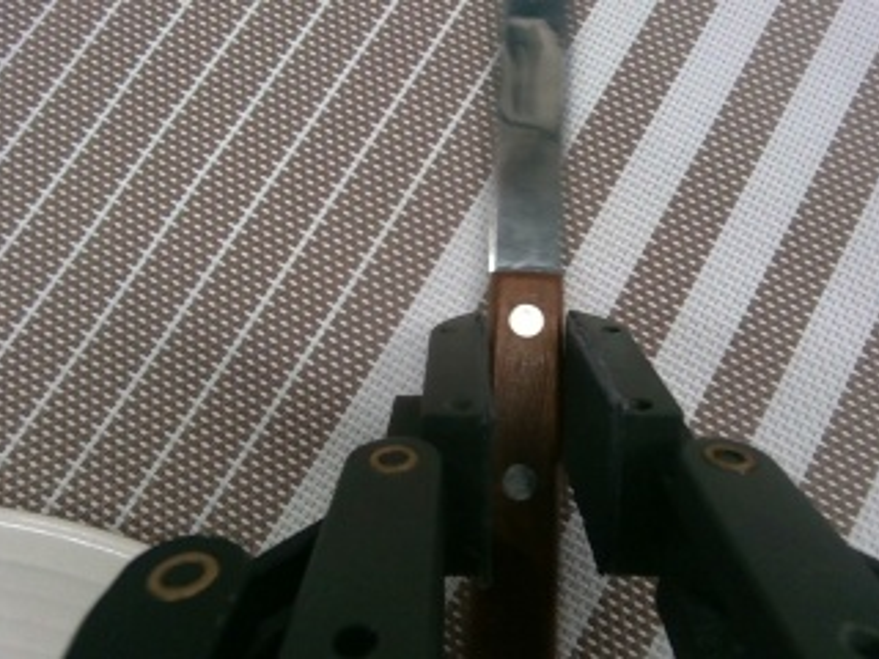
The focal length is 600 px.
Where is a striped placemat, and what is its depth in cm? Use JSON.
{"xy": [193, 201], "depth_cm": 11.9}
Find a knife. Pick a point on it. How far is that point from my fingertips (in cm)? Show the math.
Where the fingertips would meet: pixel (516, 363), depth ~ 11.2 cm
Knife: pixel (512, 602), depth ~ 8.1 cm
Ahead = object depth - fingertip depth = 8.1 - 11.2 = -3.1 cm
Right of the fingertips ~ -0.3 cm
Down from the fingertips ~ 3.1 cm
Total distance = sqrt(ahead**2 + right**2 + down**2) = sqrt((-3.1)**2 + (-0.3)**2 + 3.1**2) = 4.4 cm
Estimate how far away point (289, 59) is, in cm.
12.5
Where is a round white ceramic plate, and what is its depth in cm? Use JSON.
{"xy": [1, 572], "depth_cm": 7.4}
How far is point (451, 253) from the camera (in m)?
0.117
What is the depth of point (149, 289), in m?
0.116
